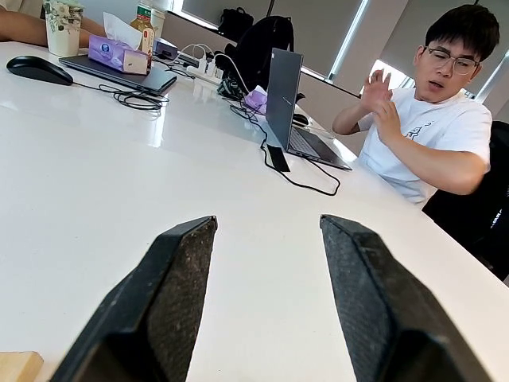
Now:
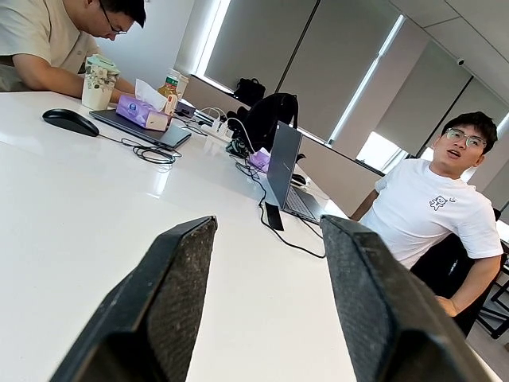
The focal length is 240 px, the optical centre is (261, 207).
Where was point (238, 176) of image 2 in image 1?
[235, 119]
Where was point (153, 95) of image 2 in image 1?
[125, 30]
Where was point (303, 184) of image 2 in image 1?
[305, 124]
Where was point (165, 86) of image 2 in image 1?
[138, 19]
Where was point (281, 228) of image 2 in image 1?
[287, 169]
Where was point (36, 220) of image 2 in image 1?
[18, 175]
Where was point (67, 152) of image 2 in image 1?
[40, 103]
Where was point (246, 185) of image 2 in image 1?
[245, 129]
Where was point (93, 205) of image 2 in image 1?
[79, 157]
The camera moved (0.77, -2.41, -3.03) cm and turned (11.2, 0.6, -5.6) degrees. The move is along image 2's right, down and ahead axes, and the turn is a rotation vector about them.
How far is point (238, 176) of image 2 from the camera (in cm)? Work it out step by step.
Same point in image 1: (235, 119)
Lens distortion: small
Corrected for the turn = (235, 119) rotated by (-11.2, -0.6, 5.6) degrees = (240, 167)
Disparity in y = 167 - 176 = -9 px, too small to triangulate
Depth ≈ 86.0 cm
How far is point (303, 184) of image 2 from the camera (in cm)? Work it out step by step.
Same point in image 1: (305, 124)
Lens distortion: small
Corrected for the turn = (305, 124) rotated by (-11.2, -0.6, 5.6) degrees = (306, 178)
Disparity in y = 178 - 184 = -6 px, too small to triangulate
Depth ≈ 123.0 cm
